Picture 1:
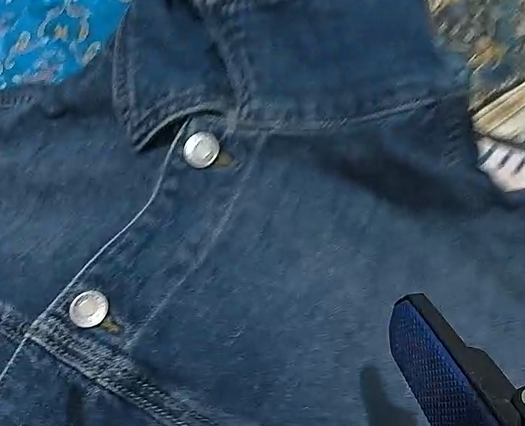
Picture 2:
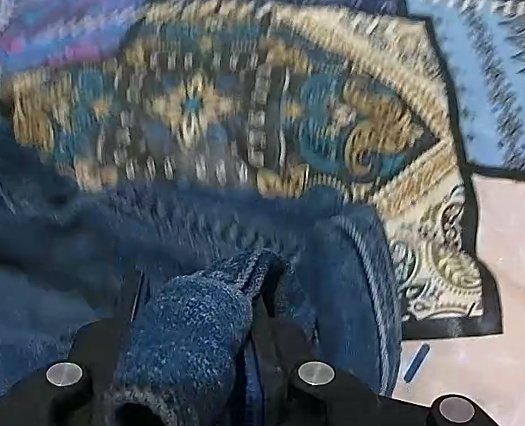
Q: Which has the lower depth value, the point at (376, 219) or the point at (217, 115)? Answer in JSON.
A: {"answer": "point at (376, 219)"}
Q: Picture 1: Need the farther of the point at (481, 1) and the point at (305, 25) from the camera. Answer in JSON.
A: {"answer": "point at (481, 1)"}
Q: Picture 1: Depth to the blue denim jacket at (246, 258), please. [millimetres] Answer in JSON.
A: {"answer_mm": 198}
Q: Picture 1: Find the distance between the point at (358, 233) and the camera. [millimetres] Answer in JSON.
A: {"answer_mm": 201}
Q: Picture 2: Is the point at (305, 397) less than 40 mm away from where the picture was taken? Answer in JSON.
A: {"answer": false}
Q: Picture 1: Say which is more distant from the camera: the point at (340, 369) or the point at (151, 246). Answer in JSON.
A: {"answer": "point at (151, 246)"}
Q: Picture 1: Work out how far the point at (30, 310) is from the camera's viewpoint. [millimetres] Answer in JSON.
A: {"answer_mm": 186}
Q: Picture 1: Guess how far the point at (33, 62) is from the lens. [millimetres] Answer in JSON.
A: {"answer_mm": 312}
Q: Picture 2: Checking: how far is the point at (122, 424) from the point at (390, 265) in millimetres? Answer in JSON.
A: {"answer_mm": 98}
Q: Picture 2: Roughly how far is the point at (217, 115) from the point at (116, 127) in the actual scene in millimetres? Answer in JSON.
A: {"answer_mm": 44}
